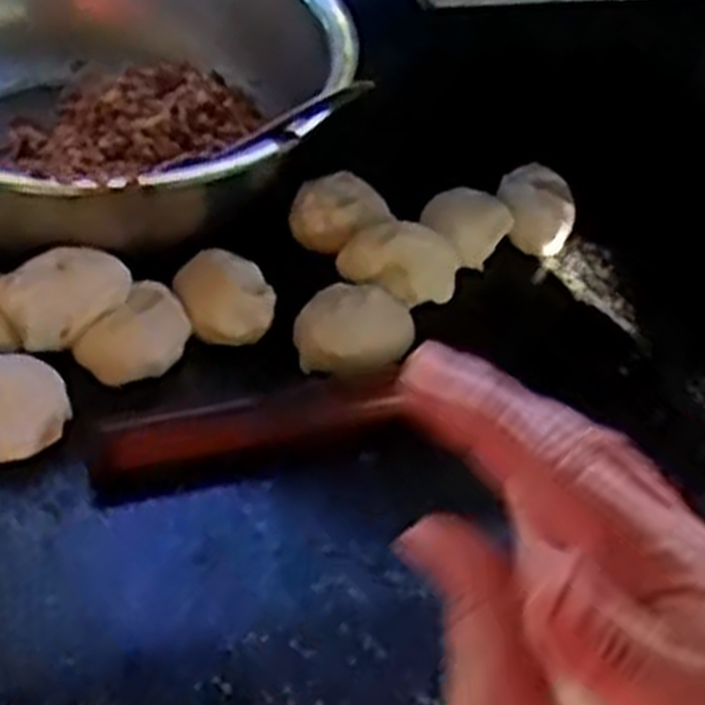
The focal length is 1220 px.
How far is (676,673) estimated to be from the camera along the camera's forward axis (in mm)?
283

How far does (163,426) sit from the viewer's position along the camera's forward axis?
68.9 cm

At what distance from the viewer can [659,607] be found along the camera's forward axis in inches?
11.63

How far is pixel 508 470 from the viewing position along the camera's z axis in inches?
12.64

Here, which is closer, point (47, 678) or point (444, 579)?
point (444, 579)

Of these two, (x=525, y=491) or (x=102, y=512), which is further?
(x=102, y=512)

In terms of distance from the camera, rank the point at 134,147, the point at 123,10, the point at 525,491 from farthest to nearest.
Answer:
the point at 123,10, the point at 134,147, the point at 525,491

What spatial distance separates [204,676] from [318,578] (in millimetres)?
79

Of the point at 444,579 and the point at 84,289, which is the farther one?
the point at 84,289

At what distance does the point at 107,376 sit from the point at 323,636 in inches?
7.82

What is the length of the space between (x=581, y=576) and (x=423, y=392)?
67mm

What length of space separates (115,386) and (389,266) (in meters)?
0.198

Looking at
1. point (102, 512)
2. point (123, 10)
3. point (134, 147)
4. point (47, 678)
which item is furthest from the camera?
point (123, 10)

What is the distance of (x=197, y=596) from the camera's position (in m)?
0.611

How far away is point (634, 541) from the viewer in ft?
1.003

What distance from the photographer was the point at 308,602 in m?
0.614

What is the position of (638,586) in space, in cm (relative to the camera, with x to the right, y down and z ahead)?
(6.8, 5.6, 30.0)

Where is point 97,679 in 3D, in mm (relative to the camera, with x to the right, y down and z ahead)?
(-119, 152, 568)

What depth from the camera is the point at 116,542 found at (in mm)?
630

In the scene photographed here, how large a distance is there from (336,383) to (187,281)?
0.109 metres

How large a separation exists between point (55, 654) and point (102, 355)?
0.184 meters

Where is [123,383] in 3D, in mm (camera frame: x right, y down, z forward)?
(-131, 18, 693)

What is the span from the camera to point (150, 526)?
2.100 ft
